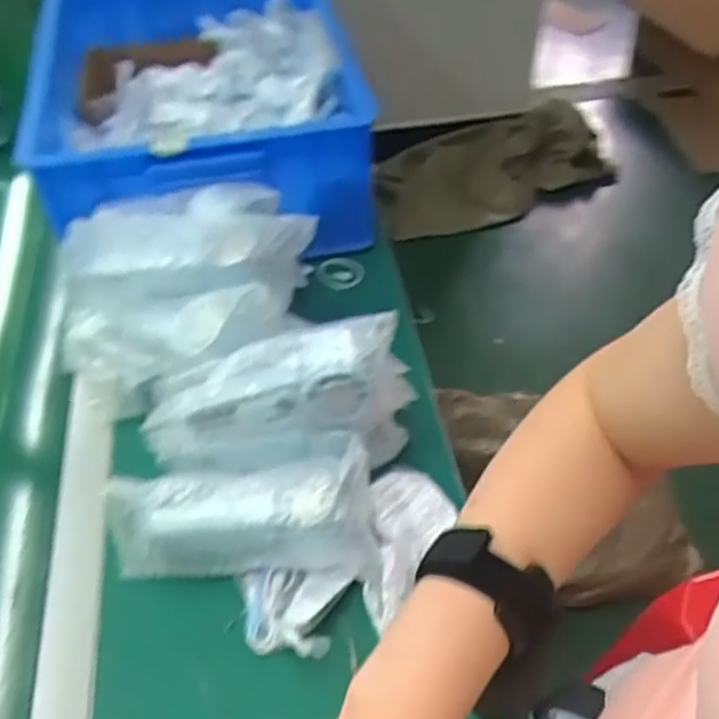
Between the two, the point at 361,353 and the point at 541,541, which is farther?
the point at 361,353

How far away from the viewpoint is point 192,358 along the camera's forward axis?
1.915ft

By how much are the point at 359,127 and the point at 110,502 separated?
437mm

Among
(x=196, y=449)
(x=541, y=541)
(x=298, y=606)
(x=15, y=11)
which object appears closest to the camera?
(x=541, y=541)

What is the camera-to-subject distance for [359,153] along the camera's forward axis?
2.462ft

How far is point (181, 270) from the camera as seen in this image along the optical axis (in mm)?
637

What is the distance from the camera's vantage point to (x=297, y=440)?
59.1 cm

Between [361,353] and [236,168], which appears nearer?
[361,353]

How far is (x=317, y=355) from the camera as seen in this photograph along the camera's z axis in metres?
0.548

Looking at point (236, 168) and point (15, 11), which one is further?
point (15, 11)

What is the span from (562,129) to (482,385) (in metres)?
0.848

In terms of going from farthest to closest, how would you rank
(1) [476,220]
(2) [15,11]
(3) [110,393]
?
(1) [476,220]
(2) [15,11]
(3) [110,393]

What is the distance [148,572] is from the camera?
56.6 centimetres

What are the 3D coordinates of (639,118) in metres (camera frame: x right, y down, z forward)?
(0.928, -0.798, 2.476)

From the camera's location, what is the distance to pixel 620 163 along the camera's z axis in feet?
7.653

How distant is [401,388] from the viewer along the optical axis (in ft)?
1.932

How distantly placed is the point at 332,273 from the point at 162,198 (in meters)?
0.209

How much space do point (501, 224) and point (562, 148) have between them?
0.339m

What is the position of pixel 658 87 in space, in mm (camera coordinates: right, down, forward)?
(1029, -933, 2571)

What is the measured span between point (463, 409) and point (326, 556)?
31.47 inches

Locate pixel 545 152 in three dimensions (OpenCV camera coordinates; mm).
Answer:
(559, -621, 2240)

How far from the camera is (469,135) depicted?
7.438 ft

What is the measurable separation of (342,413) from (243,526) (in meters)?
0.116
